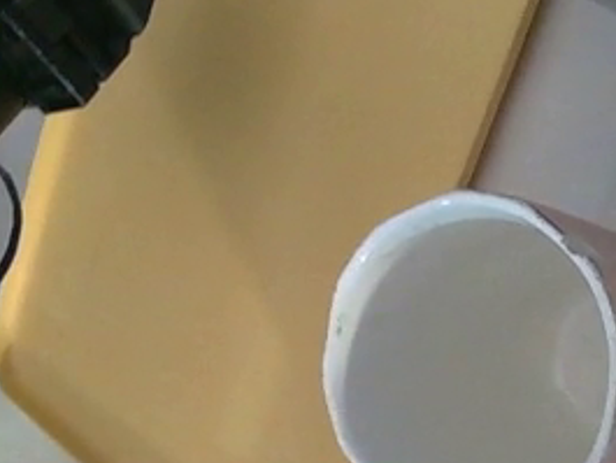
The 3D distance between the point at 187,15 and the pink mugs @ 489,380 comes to 262 mm.
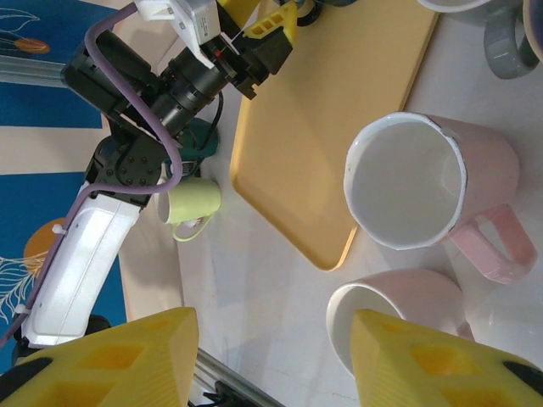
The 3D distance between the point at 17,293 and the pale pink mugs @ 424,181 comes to 821 mm.
